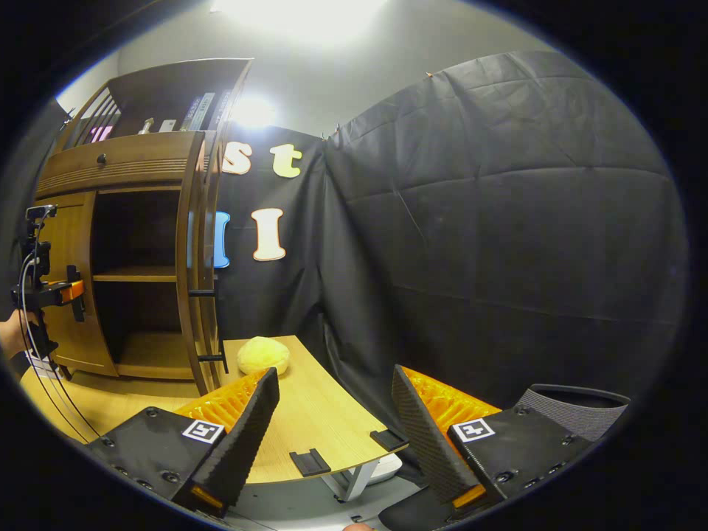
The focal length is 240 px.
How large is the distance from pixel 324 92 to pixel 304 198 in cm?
86.9

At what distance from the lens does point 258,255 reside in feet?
3.977

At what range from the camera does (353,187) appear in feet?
3.491

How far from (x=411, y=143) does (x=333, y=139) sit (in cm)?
78.6

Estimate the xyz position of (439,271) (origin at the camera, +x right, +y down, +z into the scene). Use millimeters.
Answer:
(250, 17, 662)

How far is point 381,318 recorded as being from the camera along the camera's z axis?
37.22 inches

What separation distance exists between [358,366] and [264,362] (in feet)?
1.673

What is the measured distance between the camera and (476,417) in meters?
0.073

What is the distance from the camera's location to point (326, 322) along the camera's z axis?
1.212 m

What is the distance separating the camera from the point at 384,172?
2.873ft

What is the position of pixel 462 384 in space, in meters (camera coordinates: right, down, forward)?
(0.326, 0.390, 0.562)

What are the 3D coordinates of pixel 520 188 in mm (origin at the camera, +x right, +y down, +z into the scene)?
(393, -205, 427)

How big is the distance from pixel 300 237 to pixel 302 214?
158 millimetres

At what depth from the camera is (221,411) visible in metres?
0.076

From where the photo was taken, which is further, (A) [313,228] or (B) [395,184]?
(A) [313,228]

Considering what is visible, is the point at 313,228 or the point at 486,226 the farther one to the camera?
the point at 313,228

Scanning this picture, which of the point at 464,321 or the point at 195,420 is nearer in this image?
the point at 195,420

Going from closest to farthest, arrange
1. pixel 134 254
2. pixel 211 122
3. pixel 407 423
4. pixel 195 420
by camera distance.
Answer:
pixel 195 420 → pixel 407 423 → pixel 211 122 → pixel 134 254

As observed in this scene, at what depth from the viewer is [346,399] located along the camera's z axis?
1.822 ft

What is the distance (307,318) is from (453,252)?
3.174 feet

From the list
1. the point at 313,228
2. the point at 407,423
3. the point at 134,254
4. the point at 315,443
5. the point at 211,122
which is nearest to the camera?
the point at 407,423

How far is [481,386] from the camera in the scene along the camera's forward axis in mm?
506

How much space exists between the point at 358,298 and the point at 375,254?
256mm
